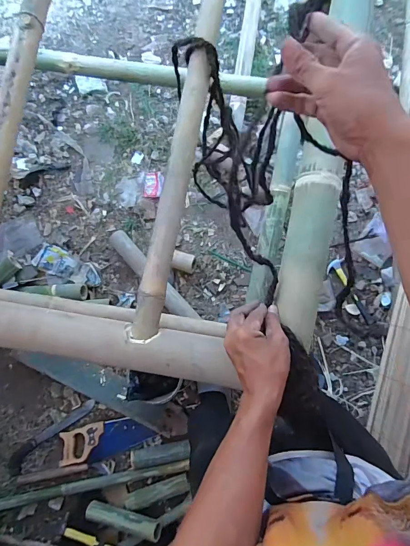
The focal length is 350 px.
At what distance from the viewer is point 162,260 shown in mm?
552

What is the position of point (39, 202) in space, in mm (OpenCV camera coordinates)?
(-686, -292, 1473)

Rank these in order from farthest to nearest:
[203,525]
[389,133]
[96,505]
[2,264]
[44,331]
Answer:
1. [2,264]
2. [96,505]
3. [44,331]
4. [203,525]
5. [389,133]

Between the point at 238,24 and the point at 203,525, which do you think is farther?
the point at 238,24

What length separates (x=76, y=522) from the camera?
1303mm

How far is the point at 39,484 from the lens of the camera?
137.8cm

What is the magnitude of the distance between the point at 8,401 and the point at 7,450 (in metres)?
0.182

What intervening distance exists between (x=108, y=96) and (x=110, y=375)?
1.110m

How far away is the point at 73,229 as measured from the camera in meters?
1.447

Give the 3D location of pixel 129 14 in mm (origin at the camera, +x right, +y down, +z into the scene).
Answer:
(-318, -1085, 1489)

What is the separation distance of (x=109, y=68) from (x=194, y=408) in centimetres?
127.2

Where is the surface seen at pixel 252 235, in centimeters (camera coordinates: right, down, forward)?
(18.5, -14.8, 137.9)

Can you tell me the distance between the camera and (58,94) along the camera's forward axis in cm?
149.0

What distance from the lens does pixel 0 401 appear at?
1398mm

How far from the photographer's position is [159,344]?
0.534m

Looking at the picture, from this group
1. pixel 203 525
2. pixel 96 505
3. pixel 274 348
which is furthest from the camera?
pixel 96 505

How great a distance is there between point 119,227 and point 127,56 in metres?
0.729

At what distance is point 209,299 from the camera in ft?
4.542

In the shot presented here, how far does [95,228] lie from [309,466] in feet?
3.929

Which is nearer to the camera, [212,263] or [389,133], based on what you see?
[389,133]

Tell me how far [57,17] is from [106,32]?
0.212m

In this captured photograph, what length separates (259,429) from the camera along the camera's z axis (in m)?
0.408

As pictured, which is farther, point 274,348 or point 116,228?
point 116,228
